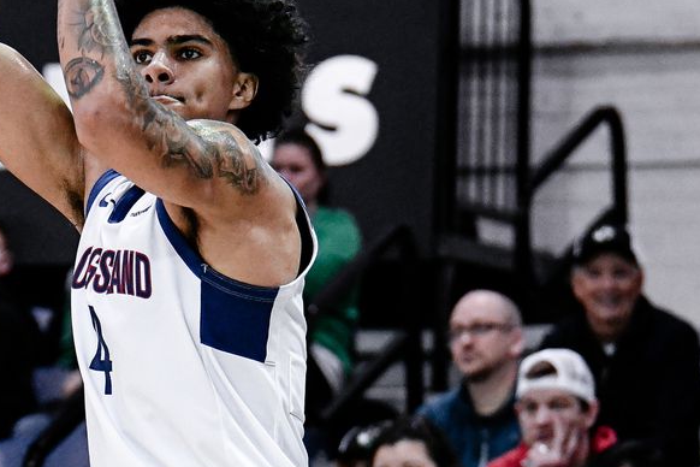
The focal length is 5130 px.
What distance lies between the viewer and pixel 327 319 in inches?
823

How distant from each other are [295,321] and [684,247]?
16.4m

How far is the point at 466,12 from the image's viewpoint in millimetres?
24703

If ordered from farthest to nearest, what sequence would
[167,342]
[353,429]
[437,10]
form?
[437,10], [353,429], [167,342]

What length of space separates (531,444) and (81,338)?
8336mm

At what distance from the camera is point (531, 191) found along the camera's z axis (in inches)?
938

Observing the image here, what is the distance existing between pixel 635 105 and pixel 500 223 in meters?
1.93

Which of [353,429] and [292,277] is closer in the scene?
[292,277]

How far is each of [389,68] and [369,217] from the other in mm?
745

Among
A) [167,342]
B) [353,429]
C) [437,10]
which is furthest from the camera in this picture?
[437,10]

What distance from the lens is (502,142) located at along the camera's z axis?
2496 cm

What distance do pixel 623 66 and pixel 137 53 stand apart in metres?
16.6

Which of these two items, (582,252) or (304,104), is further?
(304,104)

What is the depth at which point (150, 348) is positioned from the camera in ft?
29.0

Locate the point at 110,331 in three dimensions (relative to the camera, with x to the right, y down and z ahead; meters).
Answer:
(-0.42, 0.17, 8.91)

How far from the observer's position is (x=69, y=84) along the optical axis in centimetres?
864

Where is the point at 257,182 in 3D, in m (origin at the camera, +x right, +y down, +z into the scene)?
(-0.16, -0.09, 8.77)

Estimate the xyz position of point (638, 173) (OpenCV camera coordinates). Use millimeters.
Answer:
(1440, -298, 25711)

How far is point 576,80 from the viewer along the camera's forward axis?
2595 centimetres

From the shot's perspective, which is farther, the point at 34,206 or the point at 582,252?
the point at 34,206

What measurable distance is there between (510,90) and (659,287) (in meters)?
1.23

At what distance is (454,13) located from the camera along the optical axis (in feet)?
77.2

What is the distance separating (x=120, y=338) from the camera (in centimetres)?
888
